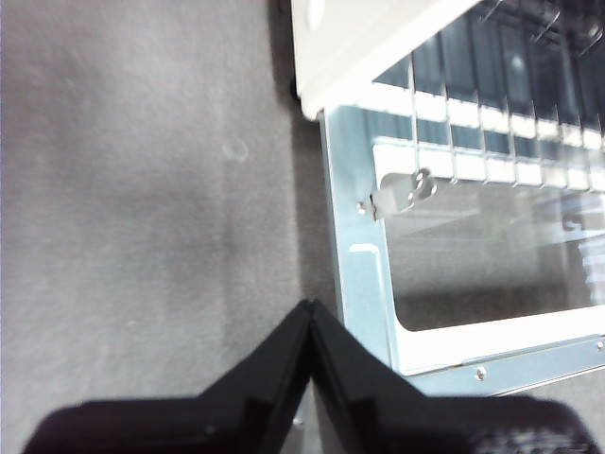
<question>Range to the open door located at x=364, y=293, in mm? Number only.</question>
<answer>209</answer>
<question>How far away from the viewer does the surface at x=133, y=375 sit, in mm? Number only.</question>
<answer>202</answer>
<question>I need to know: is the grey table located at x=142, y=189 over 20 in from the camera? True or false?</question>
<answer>False</answer>
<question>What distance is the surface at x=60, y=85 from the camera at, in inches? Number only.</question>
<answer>8.2</answer>
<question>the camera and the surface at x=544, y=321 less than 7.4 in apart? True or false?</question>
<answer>False</answer>
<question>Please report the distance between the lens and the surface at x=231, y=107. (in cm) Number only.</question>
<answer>24.8</answer>
